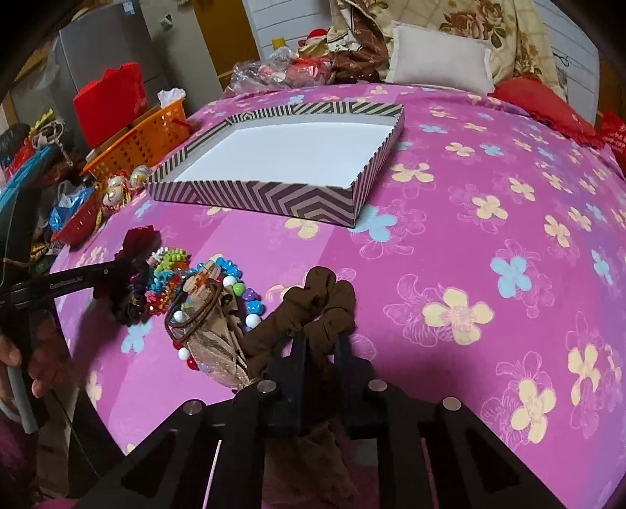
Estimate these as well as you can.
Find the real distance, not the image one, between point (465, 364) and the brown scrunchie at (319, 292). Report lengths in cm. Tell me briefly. Straight line: 9.3 centimetres.
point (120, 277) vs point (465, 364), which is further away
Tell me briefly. Point (120, 277).
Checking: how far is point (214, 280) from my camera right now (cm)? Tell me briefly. 15.0 centimetres.
